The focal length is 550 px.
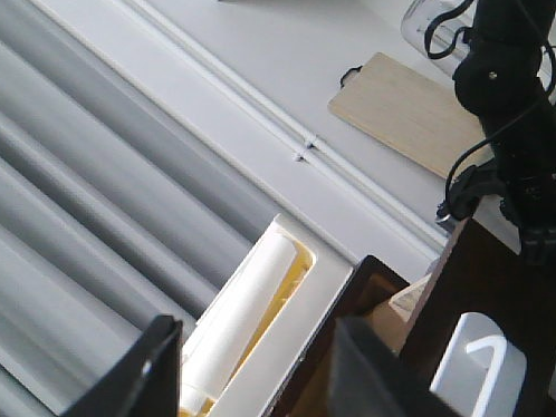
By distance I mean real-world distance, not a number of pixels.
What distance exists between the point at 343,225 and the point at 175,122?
0.428 metres

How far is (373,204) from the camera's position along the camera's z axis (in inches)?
47.40

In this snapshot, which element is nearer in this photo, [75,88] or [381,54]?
[75,88]

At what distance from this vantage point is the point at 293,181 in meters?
1.201

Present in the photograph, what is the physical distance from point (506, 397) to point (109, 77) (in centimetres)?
110.1

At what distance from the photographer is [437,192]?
4.170 ft

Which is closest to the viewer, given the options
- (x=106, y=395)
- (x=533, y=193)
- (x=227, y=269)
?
(x=106, y=395)

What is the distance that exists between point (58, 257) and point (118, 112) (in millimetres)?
374

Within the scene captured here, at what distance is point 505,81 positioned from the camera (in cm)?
42.8

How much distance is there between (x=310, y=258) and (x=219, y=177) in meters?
0.784

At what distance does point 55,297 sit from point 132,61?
579 mm

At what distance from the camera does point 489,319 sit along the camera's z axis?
11.50 inches

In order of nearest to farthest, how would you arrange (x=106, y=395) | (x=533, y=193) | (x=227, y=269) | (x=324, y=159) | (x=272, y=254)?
(x=106, y=395) < (x=272, y=254) < (x=533, y=193) < (x=227, y=269) < (x=324, y=159)

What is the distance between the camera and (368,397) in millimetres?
89

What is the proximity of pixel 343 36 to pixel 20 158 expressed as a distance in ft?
2.692

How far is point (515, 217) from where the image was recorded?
1.655ft

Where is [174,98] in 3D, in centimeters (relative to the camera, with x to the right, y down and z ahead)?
(-22.7, -24.2, 119.6)

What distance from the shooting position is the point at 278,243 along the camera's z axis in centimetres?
40.6

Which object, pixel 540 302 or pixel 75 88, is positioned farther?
pixel 75 88

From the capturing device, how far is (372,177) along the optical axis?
4.043 ft

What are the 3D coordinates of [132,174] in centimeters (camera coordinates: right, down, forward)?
(-28.9, -6.7, 107.8)

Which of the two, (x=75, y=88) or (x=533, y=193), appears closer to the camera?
(x=533, y=193)

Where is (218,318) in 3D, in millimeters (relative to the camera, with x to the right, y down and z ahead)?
(-41, 75, 375)
